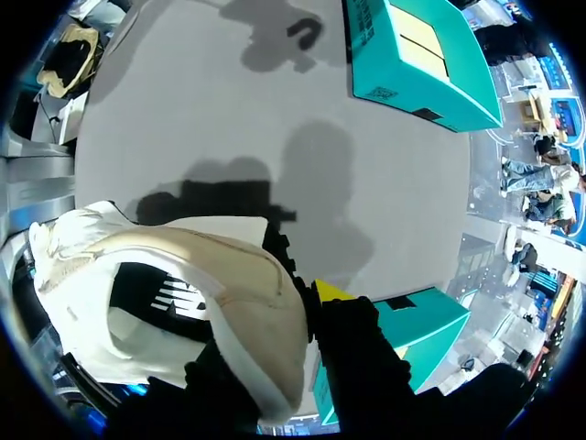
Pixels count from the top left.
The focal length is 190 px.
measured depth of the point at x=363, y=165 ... 31 centimetres
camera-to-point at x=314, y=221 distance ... 31 centimetres
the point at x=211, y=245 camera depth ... 9 centimetres
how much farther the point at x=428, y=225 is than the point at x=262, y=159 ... 6 centimetres
